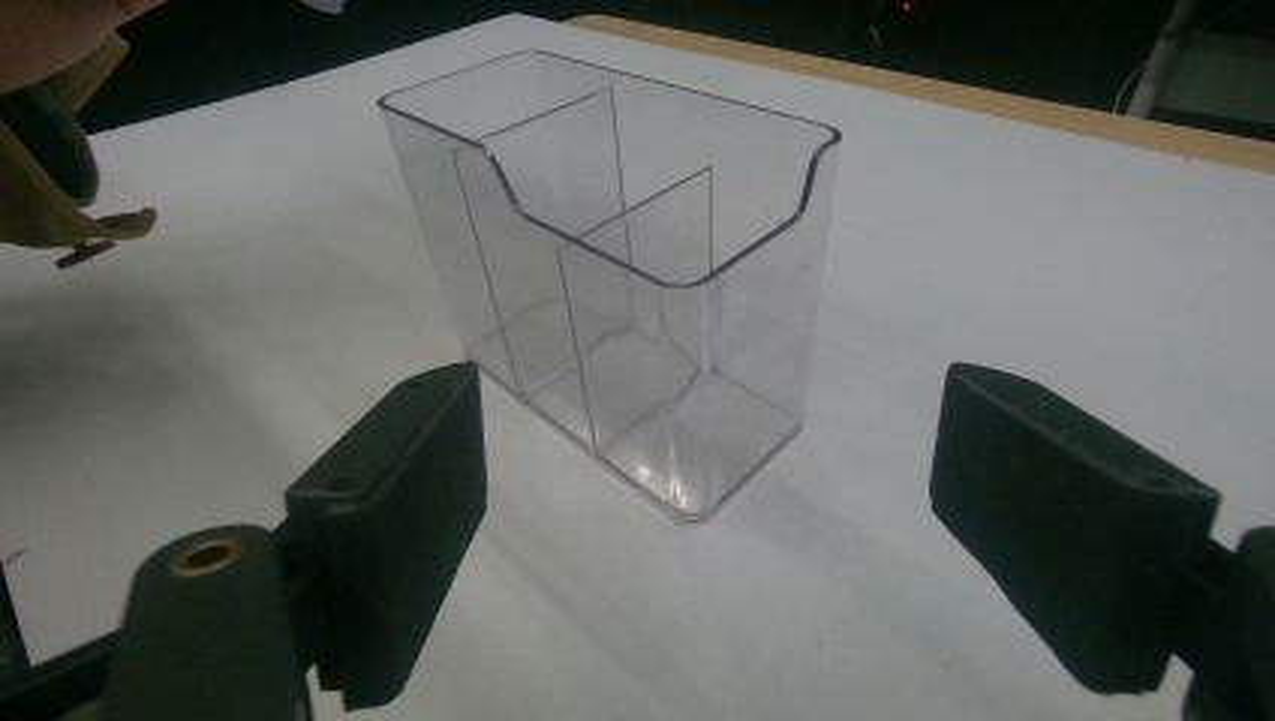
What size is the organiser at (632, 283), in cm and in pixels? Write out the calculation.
Physical size: about 13.0 cm
Opposite edges: (425, 236), (813, 336)
Size in the image = sqrt((813 - 425)^2 + (336 - 236)^2) = 401 px
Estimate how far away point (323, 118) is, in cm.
48.7
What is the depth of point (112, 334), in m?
0.291
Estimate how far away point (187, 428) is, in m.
0.241
